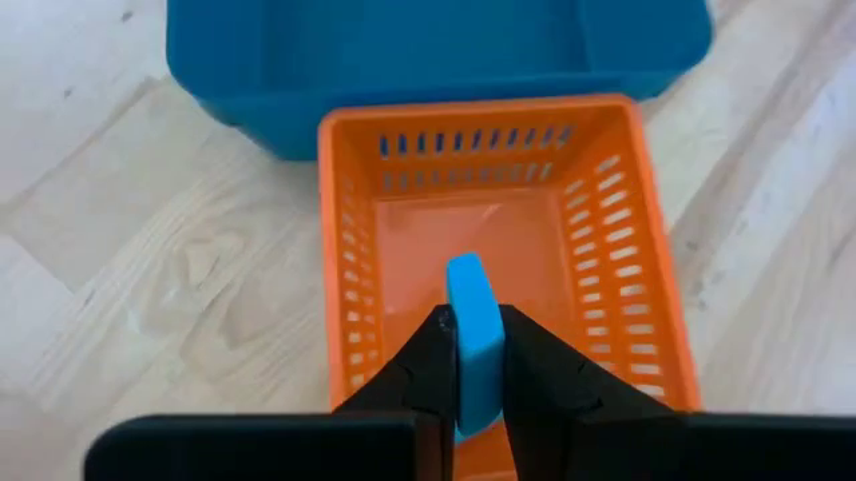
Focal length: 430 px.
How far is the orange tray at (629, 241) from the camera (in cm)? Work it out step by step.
True span ~ 11.3 cm
Edge pixels: (325, 268), (668, 251)
Span in the image = sqrt((668 - 325)**2 + (268 - 251)**2) = 343 px
Distance from the camera = focal length * true span / span in the image = 430 * 11.3 / 343 = 14.2 cm
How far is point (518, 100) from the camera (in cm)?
14.7
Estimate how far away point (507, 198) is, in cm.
20.3
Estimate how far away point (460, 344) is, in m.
0.09
